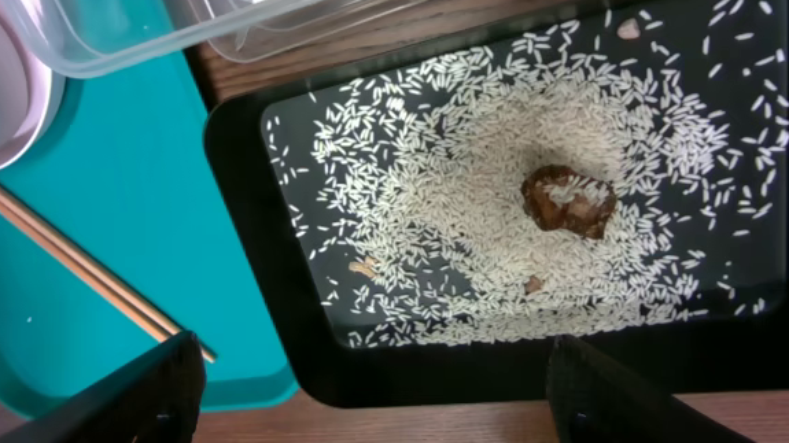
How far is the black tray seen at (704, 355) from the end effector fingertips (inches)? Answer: 8.7 inches
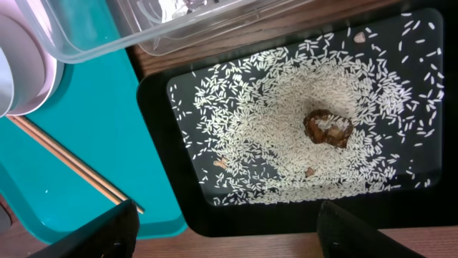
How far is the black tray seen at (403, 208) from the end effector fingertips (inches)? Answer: 8.7 inches
